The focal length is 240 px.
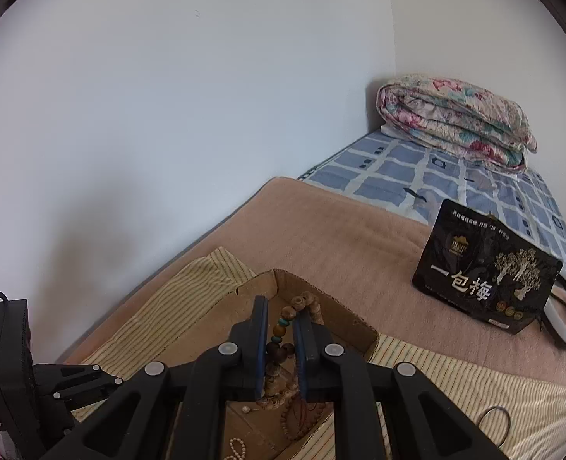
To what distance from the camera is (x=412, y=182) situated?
60.0 centimetres

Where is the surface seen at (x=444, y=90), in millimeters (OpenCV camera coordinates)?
(622, -543, 642)

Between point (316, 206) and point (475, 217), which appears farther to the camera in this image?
point (316, 206)

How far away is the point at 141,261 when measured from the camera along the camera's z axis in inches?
15.02

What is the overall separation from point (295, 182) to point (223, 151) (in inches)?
7.77

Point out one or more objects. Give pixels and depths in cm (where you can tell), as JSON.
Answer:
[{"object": "black printed bag", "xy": [486, 278]}, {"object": "tan blanket", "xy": [331, 235], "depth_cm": 44.1}]

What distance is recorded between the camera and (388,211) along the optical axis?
47.8 cm

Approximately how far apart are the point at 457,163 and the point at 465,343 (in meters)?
0.756

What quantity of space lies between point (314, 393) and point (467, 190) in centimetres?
78.1

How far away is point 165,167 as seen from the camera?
36.3 centimetres

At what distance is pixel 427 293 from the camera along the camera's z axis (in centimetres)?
31.8

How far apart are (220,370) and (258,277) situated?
9.24 inches

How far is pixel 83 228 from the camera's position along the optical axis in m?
0.274

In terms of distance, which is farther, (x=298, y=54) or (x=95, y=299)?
(x=298, y=54)

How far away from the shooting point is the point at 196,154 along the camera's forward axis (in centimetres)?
40.2

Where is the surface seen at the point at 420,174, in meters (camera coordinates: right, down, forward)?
(0.423, -0.174, 0.635)

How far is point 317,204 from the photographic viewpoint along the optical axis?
51.4cm

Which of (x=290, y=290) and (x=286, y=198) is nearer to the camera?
(x=290, y=290)
